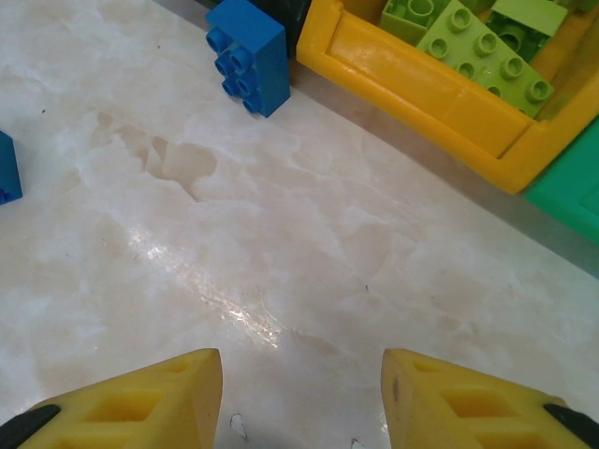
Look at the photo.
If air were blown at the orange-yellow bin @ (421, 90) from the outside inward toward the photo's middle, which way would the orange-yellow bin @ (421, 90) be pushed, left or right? Left.
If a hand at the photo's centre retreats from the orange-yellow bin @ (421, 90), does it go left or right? Left.
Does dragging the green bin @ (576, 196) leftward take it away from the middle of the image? No.
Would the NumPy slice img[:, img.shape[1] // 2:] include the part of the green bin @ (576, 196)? Yes.
